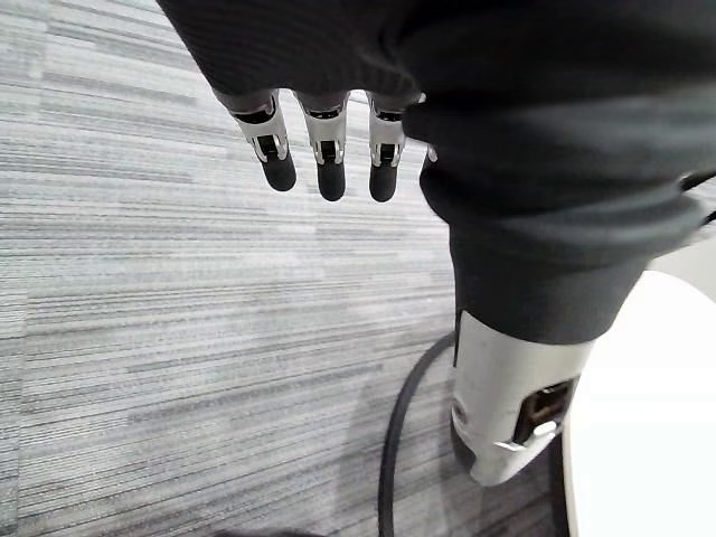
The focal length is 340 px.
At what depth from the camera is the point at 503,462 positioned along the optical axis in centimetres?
9.2

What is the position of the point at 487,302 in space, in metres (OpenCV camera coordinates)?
(0.025, 0.005, 0.069)

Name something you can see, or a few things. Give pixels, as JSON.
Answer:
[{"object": "floor", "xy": [135, 337]}]

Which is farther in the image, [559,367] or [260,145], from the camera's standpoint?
[260,145]

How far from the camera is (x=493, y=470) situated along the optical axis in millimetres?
95

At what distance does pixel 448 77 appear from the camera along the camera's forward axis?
53 millimetres

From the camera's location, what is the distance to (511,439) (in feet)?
0.28

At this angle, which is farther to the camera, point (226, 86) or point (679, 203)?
point (226, 86)

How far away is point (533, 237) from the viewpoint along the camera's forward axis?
0.181 ft

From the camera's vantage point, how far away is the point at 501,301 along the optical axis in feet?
0.22

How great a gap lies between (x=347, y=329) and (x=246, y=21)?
0.35 metres

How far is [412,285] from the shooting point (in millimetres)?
476

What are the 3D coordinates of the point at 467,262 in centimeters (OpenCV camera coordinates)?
(2.1, -0.3, 7.0)

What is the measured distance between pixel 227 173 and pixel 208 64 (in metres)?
0.36

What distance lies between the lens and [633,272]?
6.1 cm

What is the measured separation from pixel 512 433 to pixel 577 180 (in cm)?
6.4
